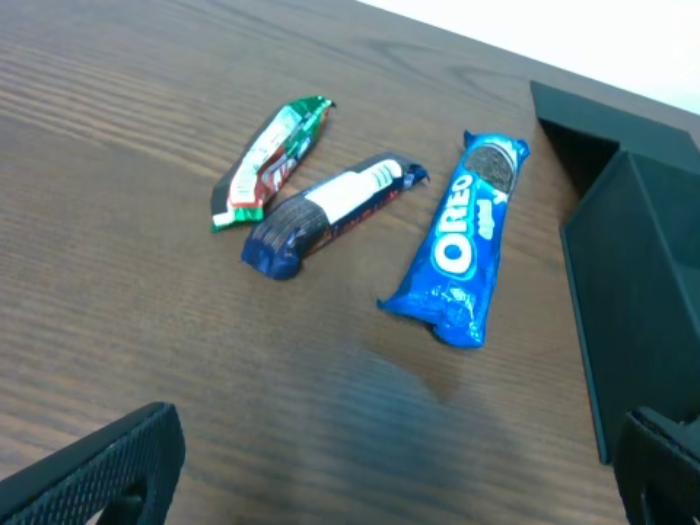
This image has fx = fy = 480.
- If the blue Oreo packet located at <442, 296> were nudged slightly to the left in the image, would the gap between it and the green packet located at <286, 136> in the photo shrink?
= yes
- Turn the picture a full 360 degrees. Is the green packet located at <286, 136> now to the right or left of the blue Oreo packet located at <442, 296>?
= left
